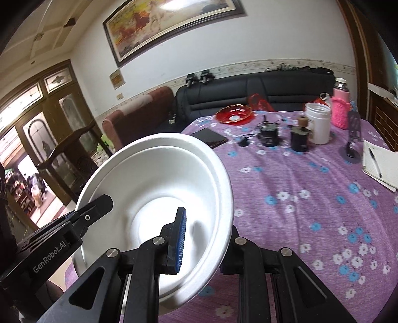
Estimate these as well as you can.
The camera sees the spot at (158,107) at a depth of 156 cm.
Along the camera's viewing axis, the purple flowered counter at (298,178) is 28 cm out.
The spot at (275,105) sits 115 cm from the camera.
